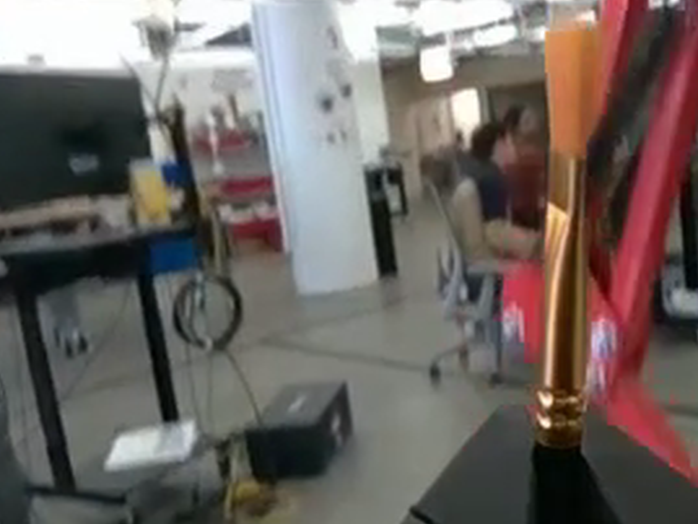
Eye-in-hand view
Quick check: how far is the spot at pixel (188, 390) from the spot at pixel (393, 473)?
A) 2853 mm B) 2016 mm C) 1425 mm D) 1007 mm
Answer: C
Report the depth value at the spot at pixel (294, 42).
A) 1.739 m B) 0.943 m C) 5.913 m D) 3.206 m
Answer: C
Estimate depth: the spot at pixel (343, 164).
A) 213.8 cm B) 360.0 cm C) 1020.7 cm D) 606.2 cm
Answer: D
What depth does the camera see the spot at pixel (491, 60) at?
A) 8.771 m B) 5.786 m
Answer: B
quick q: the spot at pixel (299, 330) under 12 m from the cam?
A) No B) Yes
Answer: B
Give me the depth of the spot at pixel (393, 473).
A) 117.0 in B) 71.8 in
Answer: A
